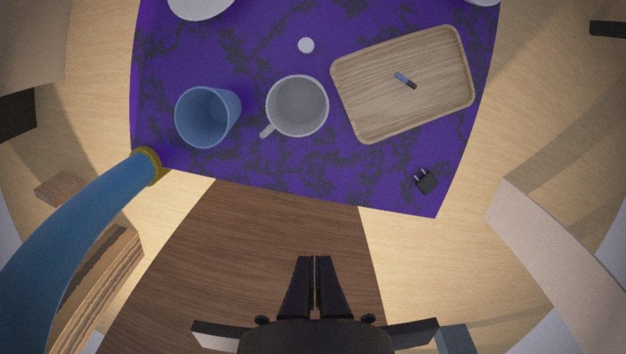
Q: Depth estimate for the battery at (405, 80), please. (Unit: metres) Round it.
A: Approx. 0.36 m.
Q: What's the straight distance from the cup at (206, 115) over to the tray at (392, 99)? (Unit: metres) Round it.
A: Approx. 0.32 m.
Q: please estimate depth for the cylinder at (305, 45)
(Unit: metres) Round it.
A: Approx. 0.33 m.
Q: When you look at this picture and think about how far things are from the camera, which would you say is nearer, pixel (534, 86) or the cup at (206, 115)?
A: The cup at (206, 115).
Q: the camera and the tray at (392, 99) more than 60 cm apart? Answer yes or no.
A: No.
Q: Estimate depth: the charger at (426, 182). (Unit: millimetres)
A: Approx. 436 mm.
